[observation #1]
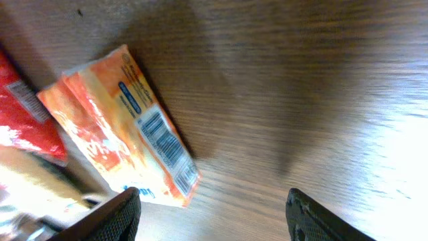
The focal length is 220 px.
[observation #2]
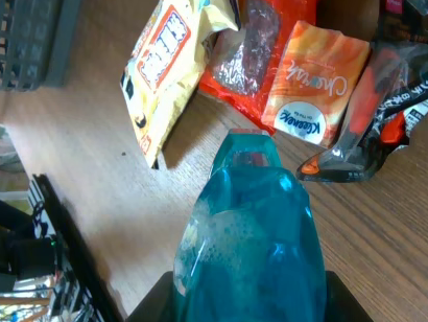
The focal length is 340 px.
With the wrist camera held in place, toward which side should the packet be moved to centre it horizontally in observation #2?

left

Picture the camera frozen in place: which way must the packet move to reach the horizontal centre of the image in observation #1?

right

